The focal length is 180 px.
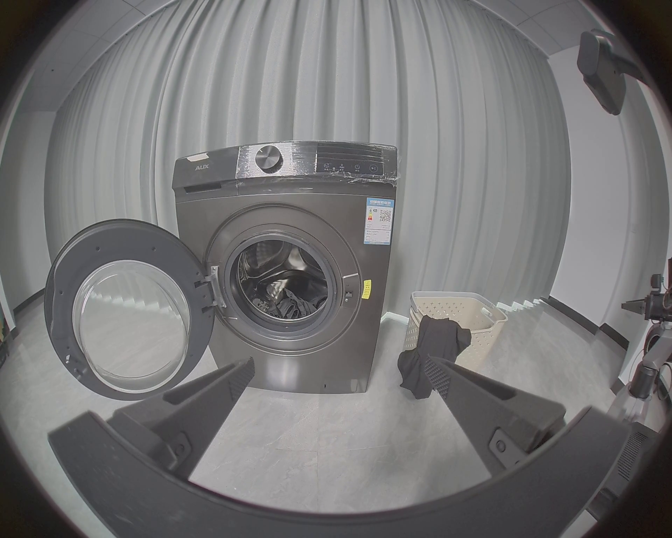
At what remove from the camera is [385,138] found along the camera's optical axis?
82.1 centimetres

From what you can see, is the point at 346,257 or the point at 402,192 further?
the point at 402,192

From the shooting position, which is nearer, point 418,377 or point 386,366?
point 418,377

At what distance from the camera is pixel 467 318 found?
0.78 meters

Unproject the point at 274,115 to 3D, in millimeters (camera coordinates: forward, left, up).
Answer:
(724, 312, 774)

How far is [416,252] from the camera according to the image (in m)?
1.04

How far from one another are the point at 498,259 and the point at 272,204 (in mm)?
1571

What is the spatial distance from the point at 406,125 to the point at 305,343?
3.895 feet

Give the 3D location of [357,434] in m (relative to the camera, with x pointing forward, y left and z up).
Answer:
(0.489, -0.074, -0.574)

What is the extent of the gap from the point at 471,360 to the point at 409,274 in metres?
0.61

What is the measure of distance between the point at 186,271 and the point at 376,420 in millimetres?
778

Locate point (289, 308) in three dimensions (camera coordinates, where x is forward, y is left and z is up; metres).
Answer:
(0.659, 0.177, -0.149)

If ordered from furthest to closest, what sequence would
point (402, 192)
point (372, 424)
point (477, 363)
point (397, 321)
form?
point (397, 321)
point (402, 192)
point (477, 363)
point (372, 424)

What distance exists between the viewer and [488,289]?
1.19 meters

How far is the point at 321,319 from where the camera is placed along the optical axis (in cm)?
51.8

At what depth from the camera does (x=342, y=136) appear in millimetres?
815

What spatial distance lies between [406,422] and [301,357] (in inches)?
18.36

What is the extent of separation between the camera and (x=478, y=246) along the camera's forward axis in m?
1.08

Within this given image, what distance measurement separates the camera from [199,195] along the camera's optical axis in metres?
0.39

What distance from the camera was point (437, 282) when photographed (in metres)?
1.10

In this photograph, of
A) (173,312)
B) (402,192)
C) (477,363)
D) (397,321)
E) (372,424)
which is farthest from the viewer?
(397,321)

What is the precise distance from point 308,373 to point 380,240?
51.3 cm

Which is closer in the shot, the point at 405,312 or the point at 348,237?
the point at 348,237
